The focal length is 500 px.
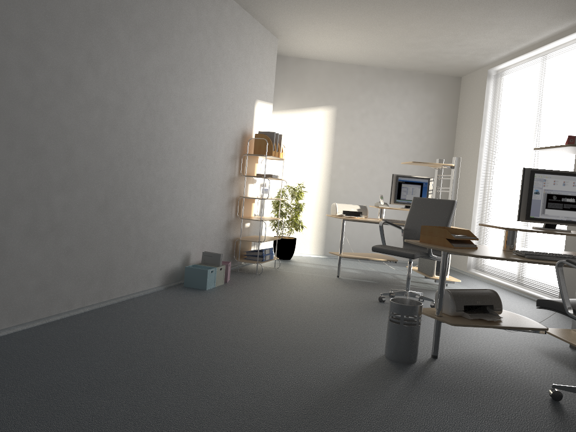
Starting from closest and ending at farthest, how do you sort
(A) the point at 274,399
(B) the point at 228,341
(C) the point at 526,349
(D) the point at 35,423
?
(D) the point at 35,423
(A) the point at 274,399
(B) the point at 228,341
(C) the point at 526,349

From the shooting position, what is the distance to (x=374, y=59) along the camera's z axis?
7.25 meters

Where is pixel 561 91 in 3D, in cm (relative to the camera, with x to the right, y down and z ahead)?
(306, -140, 560)

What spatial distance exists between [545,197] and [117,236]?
319 cm

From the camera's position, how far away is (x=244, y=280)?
5353mm

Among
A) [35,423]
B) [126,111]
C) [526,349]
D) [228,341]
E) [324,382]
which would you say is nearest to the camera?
[35,423]

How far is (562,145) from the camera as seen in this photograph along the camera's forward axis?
132 inches

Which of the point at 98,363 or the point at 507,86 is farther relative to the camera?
the point at 507,86

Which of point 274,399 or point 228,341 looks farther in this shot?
point 228,341

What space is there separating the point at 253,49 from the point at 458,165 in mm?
2819

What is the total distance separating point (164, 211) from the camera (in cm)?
454

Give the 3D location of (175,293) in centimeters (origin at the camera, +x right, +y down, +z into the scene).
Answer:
(-101, 69, 448)

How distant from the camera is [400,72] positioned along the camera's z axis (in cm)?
772

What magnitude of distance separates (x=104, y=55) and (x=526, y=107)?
5.19 m

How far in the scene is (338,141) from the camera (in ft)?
25.2

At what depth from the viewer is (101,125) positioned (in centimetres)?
366

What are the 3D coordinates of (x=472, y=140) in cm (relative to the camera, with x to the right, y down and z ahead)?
(272, -111, 735)

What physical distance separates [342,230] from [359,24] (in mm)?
2422

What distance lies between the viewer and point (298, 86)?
7.54 m

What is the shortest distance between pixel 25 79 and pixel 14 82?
0.08m

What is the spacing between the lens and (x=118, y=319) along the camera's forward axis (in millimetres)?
3539

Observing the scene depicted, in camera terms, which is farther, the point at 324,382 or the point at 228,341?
the point at 228,341

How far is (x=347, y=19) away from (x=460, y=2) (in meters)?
1.29
